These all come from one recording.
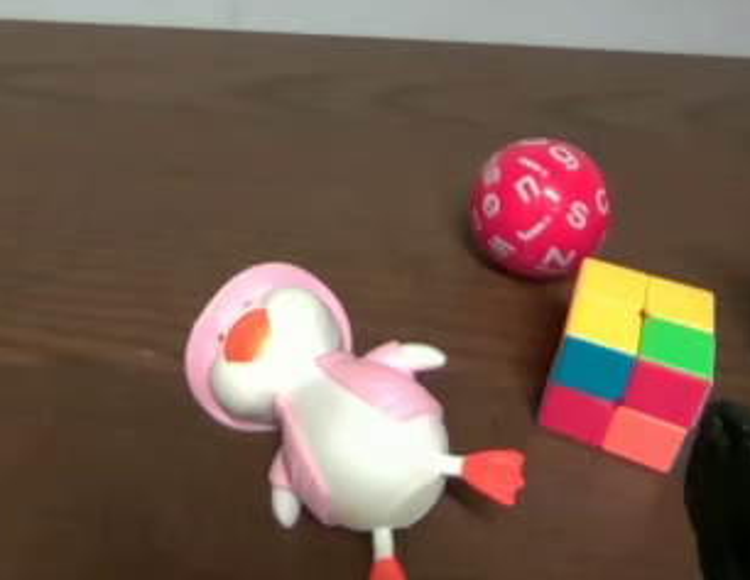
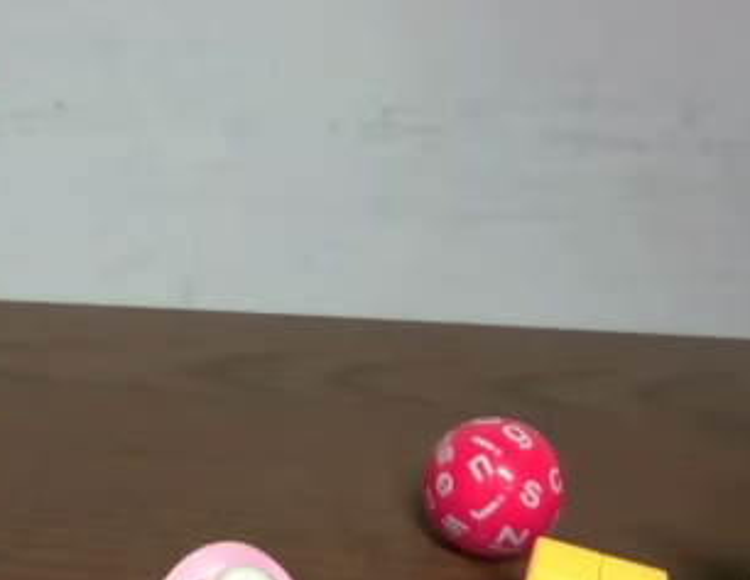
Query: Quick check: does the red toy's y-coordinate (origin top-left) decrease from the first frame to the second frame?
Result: no
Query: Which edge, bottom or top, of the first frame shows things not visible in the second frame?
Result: bottom
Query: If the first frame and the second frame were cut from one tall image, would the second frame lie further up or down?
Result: up
